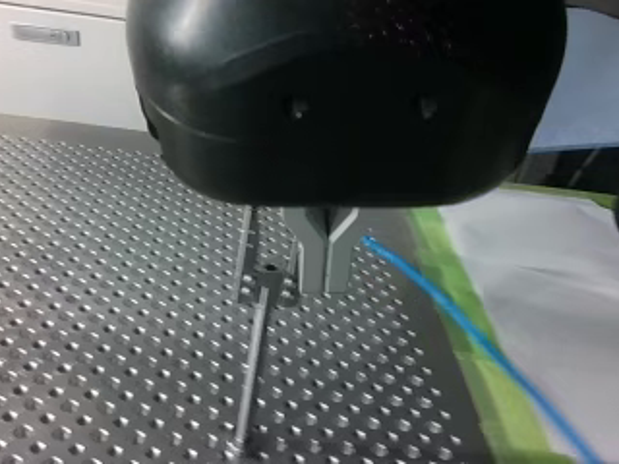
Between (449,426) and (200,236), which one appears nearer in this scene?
(449,426)

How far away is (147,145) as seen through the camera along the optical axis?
2.207 ft

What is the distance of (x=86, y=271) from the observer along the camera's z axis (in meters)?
0.445

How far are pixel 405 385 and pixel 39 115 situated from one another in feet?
3.256

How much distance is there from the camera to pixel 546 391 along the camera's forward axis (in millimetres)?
427

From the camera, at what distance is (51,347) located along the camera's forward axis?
370 millimetres

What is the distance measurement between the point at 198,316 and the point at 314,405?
112mm

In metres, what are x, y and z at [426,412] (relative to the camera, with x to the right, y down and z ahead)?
(0.075, 0.117, 0.380)

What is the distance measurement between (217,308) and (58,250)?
0.142 metres

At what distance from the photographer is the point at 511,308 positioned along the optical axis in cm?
51.9

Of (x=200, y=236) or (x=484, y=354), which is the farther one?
(x=200, y=236)

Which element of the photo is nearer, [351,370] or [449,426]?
[449,426]

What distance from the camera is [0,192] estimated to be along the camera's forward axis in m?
0.525

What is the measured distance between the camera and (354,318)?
0.456 meters

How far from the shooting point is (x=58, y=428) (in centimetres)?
31.7

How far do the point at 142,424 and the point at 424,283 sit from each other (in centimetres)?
27.7

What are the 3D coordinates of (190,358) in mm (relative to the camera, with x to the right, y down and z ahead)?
(-79, 84, 383)
